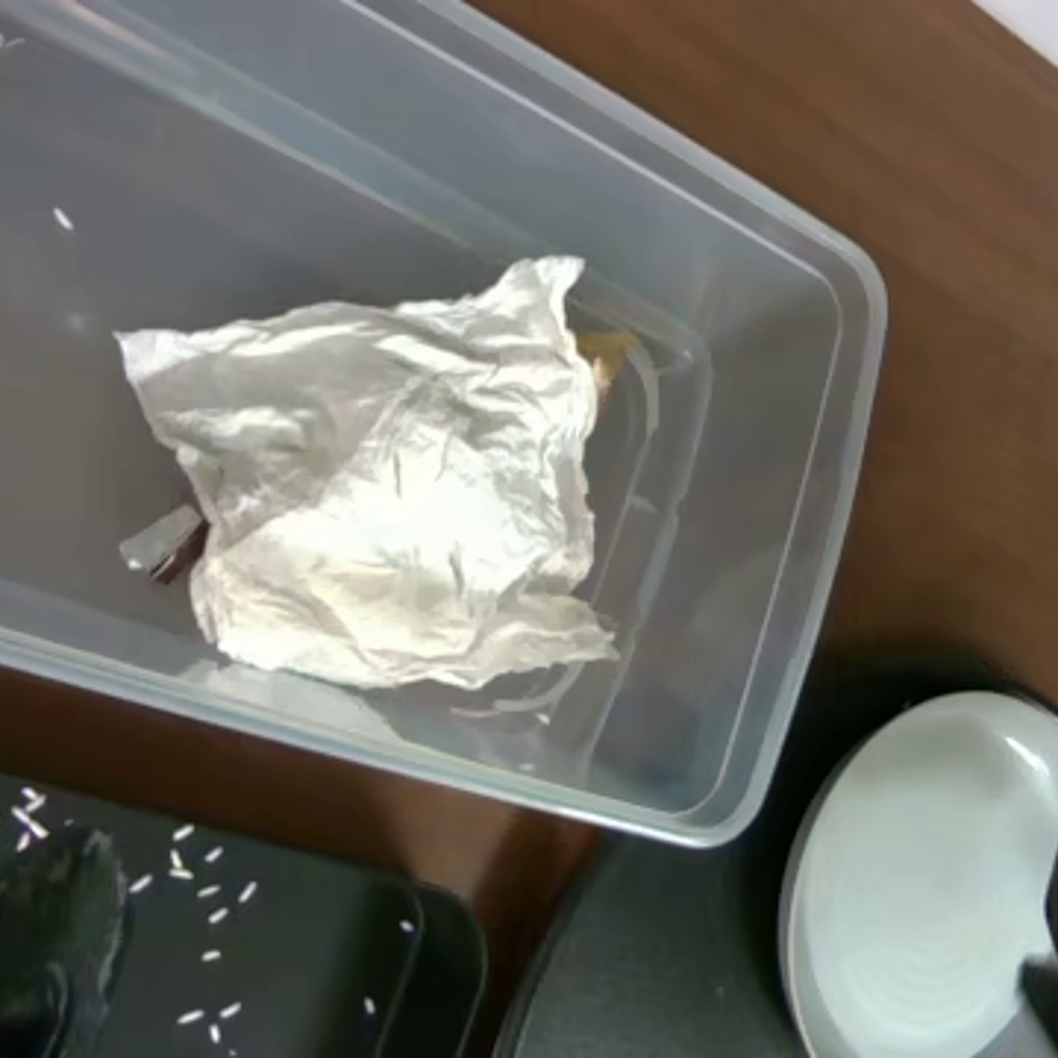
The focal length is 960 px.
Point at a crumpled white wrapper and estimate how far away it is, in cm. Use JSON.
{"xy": [389, 483], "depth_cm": 28.4}
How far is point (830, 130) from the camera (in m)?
0.429
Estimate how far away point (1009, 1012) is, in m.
0.432
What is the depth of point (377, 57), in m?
0.273
